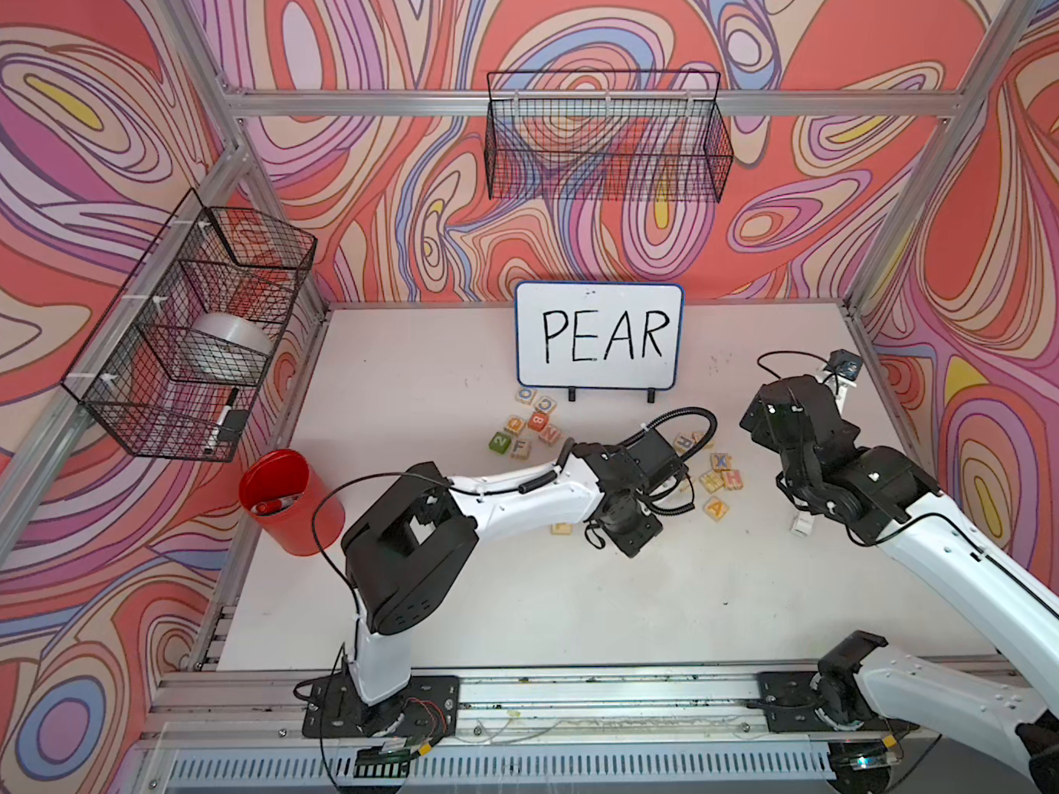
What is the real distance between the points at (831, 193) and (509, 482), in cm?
88.5
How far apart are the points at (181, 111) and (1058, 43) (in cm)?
123.8
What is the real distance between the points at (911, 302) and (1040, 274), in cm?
29.5
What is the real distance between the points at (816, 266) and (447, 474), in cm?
99.3
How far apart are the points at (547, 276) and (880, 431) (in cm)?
71.7
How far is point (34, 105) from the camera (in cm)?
59.5
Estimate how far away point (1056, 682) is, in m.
0.413
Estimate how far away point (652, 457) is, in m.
0.693
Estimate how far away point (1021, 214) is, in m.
0.814
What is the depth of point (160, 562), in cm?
78.6
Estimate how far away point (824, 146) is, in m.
0.997
